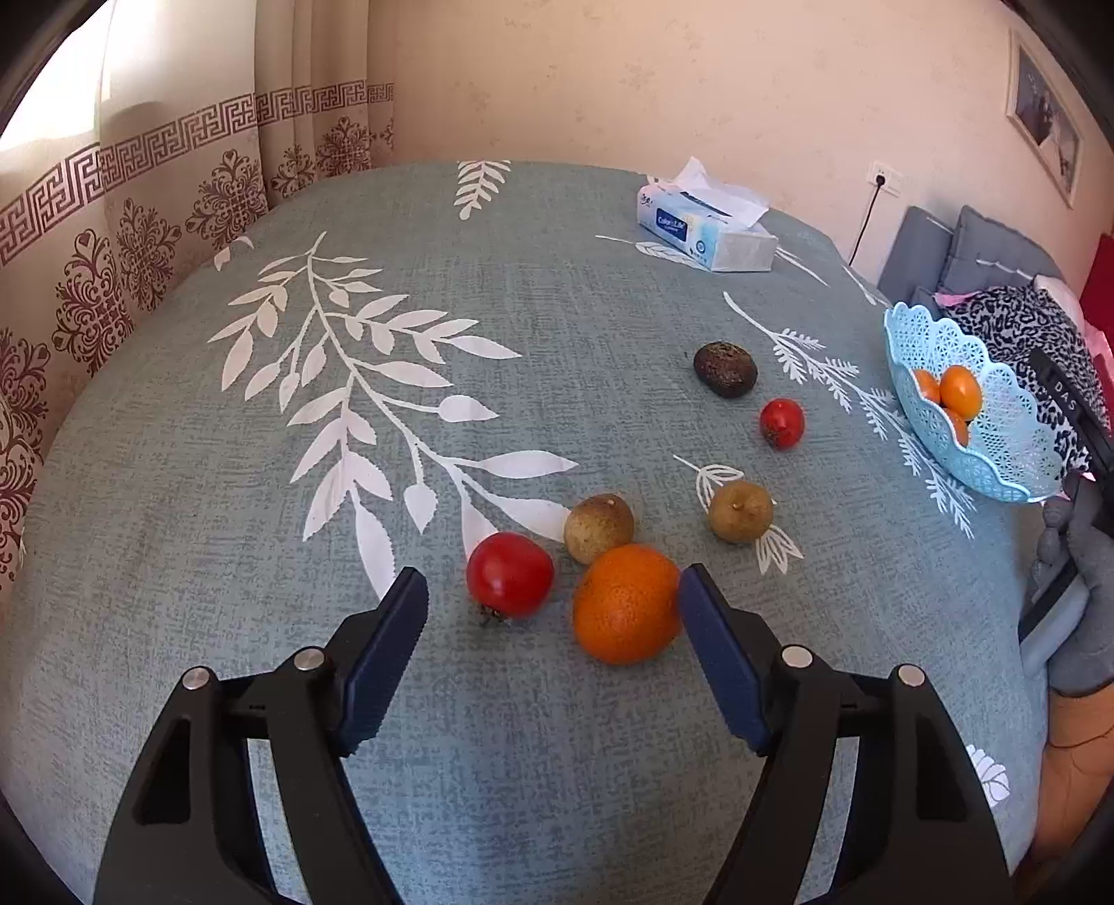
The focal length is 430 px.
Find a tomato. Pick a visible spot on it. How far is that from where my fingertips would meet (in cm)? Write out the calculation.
Where the fingertips would meet: pixel (550, 571), depth ≈ 13.1 cm
Tomato: pixel (509, 575), depth ≈ 13.1 cm
Ahead = object depth − fingertip depth = 13.1 − 13.1 = 0.0 cm
Right of the fingertips ≈ -1.3 cm
Down from the fingertips ≈ 0.2 cm
Total distance = √(ahead² + right² + down²) = √(0.0² + (-1.3)² + 0.2²) = 1.3 cm
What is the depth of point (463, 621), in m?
0.140
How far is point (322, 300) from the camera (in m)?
0.257
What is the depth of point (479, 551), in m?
0.137
